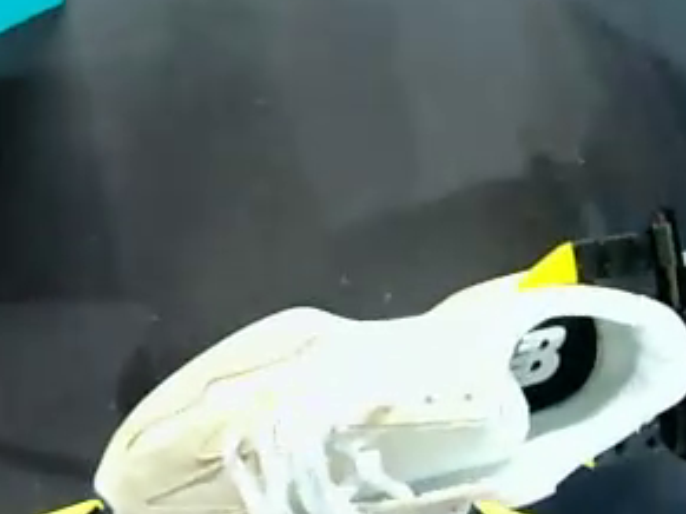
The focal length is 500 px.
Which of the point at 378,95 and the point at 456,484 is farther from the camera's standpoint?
the point at 378,95

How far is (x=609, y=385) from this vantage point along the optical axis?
0.744 ft

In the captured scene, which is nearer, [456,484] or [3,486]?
[456,484]

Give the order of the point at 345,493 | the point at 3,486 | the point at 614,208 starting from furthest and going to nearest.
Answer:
the point at 614,208
the point at 3,486
the point at 345,493

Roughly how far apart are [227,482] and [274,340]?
0.262ft

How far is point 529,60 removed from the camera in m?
0.31

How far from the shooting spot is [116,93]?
275 millimetres

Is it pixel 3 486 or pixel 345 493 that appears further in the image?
pixel 3 486

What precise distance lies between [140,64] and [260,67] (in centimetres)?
7.6

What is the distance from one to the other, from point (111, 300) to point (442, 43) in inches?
10.20

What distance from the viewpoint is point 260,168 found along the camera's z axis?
28.0 cm

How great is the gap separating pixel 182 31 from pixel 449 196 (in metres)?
0.19

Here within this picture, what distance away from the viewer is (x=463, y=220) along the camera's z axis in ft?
0.95

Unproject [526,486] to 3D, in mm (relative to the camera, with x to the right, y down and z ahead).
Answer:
(79, 92, 182)

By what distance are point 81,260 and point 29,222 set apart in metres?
0.04

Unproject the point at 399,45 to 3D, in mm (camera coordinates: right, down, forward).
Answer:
(38, -135, 298)

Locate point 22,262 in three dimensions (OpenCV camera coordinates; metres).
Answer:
(-0.193, -0.002, 0.258)

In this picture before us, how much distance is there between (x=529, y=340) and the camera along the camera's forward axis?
9.62 inches

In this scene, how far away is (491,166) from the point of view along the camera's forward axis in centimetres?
29.5

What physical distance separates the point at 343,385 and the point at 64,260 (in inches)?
7.32

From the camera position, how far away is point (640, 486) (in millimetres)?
287

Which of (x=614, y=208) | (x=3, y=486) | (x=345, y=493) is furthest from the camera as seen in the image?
(x=614, y=208)

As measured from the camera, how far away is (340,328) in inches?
9.66
